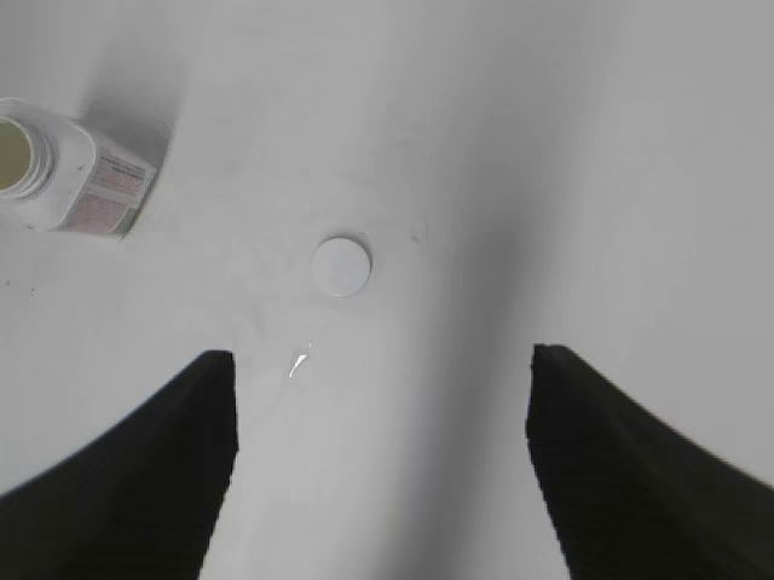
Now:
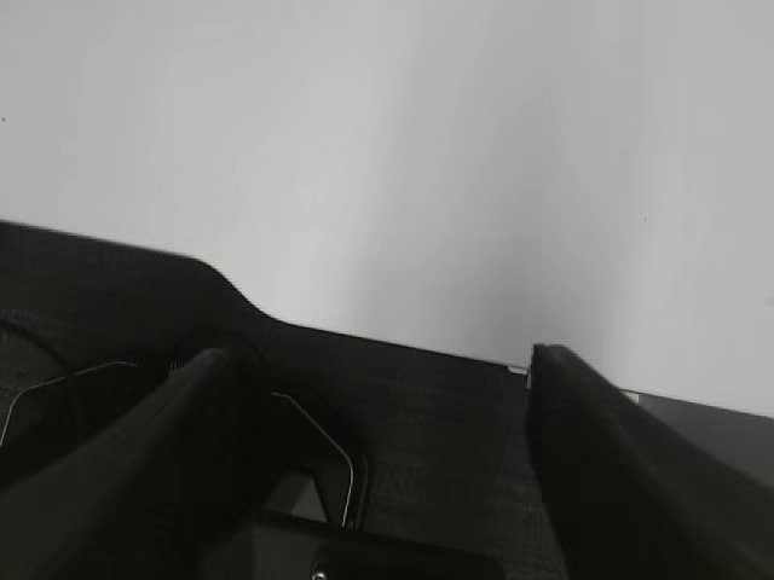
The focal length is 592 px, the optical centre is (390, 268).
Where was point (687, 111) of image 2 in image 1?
hidden
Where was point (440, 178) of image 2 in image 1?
[354, 494]
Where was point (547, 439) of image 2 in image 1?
on the gripper
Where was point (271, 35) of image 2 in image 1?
hidden
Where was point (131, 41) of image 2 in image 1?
[95, 367]
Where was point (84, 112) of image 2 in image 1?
[57, 429]
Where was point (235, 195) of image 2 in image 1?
hidden
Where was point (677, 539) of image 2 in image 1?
on the gripper
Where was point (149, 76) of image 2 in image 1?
[112, 399]
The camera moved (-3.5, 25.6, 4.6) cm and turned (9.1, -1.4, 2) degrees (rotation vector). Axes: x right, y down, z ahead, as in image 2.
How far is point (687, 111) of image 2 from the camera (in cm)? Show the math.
In image 1: hidden, so can't triangulate
Depth by eye ~ 31.8 cm
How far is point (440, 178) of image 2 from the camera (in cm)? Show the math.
In image 1: (354, 494)
Lens distortion: small
Corrected for the turn = (354, 494) rotated by (-9.1, 1.4, -2) degrees = (377, 610)
Disparity in y = 610 - 178 = 432 px
Pixels from centre = 610 - 268 = 342 px
Depth = (focal length * move down - pixels from centre * move ahead) / disparity = (592 * 25.6 - 342 * 4.6) / 432 = (15155.2 - 1573.2) / 432 = 13582 / 432 = 31.4 cm
